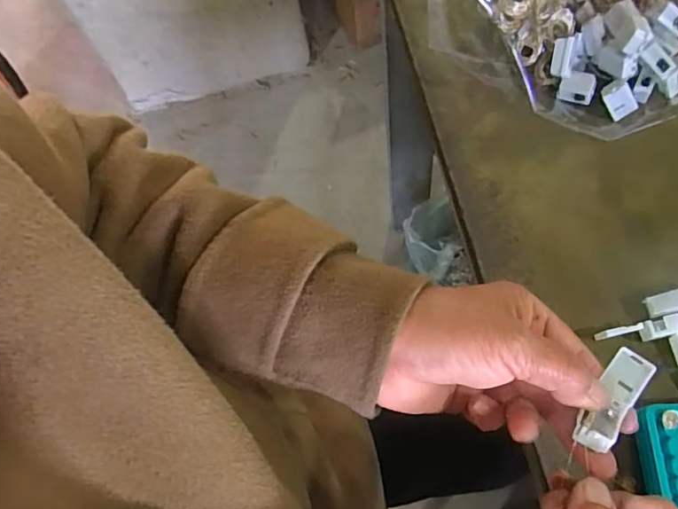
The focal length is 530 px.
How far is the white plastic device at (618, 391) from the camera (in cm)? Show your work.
Edges: (638, 355), (586, 448)
Actual size ≈ 5.2 cm
Apparent size = sqrt((638 - 586)^2 + (448 - 355)^2) = 107 px
Distance = focal length * actual size / apparent size = 530 * 5.2 / 107 = 25.8 cm
